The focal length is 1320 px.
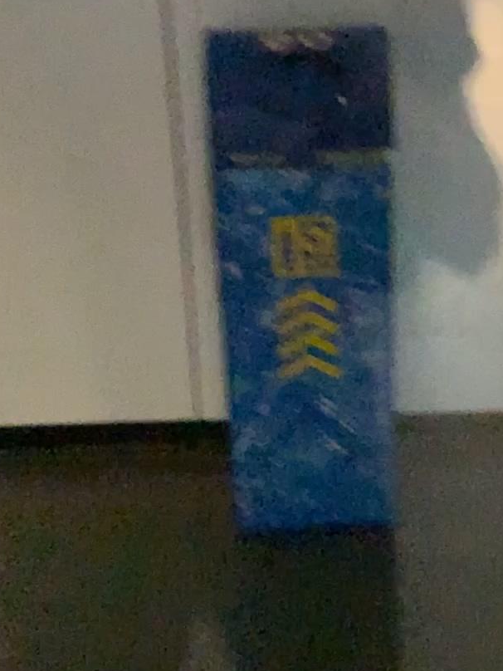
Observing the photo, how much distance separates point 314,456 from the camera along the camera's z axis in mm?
1126

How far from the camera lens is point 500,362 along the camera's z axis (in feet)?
10.7

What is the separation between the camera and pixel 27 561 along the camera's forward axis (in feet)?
9.56

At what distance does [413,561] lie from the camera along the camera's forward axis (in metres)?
2.83

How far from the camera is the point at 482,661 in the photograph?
251 cm

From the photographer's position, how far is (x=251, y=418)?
111cm

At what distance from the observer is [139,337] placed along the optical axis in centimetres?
106
